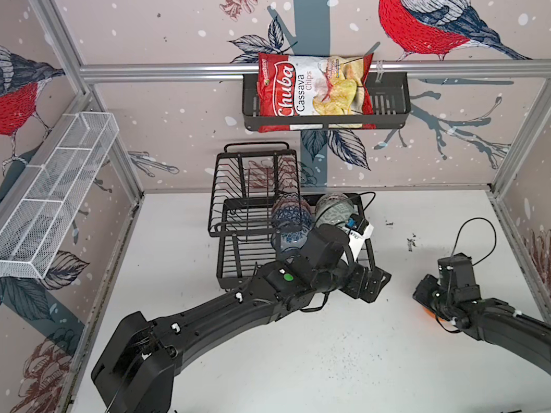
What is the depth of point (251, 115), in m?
0.96
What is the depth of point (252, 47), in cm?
95.3
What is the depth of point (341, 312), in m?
0.96
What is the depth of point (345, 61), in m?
0.89
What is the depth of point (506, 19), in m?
0.90
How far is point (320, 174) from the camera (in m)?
1.26
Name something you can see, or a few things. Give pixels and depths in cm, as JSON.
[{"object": "white wire mesh shelf", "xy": [32, 234], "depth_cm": 73.0}, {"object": "red cassava chips bag", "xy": [289, 85], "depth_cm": 90.7}]
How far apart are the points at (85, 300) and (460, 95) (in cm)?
115.9
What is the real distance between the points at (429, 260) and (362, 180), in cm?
35.6
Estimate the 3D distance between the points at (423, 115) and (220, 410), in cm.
93.6
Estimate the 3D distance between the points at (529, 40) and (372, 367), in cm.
87.0
